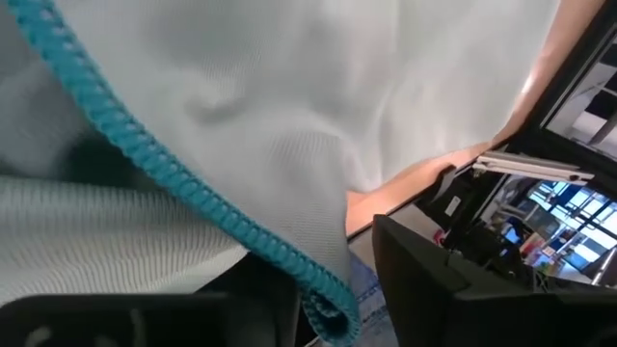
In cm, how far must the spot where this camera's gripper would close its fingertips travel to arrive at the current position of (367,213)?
17.1

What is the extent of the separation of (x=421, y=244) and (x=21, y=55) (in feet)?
0.323

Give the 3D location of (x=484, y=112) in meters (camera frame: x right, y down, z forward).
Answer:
(0.094, -0.035, 0.167)

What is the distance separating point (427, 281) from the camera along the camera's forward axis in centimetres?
6.7

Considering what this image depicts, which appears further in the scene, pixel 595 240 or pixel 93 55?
pixel 595 240

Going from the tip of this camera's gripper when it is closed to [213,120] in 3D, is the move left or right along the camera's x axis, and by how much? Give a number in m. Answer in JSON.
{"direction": "left", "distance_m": 0.038}

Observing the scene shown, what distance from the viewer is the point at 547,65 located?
353 millimetres

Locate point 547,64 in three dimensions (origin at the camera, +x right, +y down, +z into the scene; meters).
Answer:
(0.268, -0.128, 0.351)

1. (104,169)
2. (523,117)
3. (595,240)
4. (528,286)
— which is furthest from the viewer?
(595,240)

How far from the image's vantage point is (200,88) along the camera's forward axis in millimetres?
84

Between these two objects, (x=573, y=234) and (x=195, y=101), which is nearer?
(x=195, y=101)

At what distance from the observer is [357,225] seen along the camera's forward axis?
0.914 feet

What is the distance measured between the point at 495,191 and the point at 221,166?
56.4 cm

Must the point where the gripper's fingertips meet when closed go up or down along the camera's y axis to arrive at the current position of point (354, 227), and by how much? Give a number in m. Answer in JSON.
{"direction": "down", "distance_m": 0.027}

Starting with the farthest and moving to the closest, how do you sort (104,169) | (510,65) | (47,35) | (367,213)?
(367,213) → (510,65) → (104,169) → (47,35)

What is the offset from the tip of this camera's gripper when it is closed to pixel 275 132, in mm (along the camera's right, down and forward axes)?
(-22, -34, -5)

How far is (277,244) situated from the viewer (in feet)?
0.255

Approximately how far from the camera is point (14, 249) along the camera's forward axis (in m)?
0.074

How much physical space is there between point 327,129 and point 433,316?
7.7 cm

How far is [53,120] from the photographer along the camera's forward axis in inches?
2.74

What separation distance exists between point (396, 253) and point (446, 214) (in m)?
0.564

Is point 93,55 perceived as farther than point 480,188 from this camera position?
No

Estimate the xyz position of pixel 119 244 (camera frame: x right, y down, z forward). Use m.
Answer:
(-0.054, 0.019, 0.087)

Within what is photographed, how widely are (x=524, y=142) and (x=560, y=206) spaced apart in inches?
187.66

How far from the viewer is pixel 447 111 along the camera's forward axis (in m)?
0.158

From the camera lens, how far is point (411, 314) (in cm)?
7.6

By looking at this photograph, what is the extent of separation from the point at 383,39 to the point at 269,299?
0.329 feet
